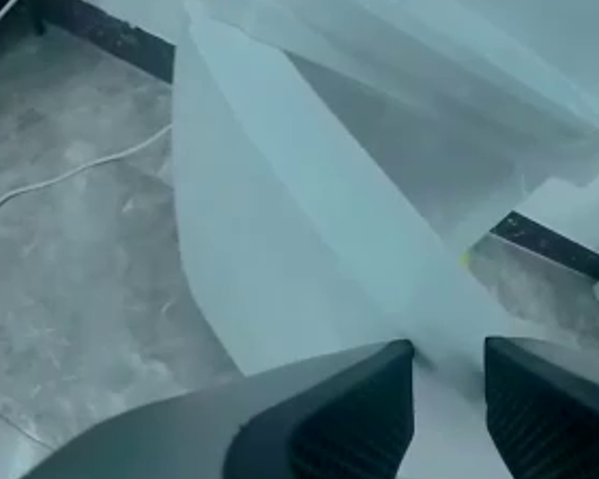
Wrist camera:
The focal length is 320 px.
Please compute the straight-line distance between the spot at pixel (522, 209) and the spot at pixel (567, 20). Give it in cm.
Looks like 60.0 centimeters.
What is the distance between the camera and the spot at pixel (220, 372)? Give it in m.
The depth is 0.461 meters.
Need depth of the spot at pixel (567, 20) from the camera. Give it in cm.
It's roughly 12.1 centimeters from the lens.
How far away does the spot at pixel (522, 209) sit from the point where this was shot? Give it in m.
Estimated at 0.609 meters.
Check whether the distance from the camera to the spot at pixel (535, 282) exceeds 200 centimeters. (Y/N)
N
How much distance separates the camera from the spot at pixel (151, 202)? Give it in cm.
Looks like 56.2 centimeters.
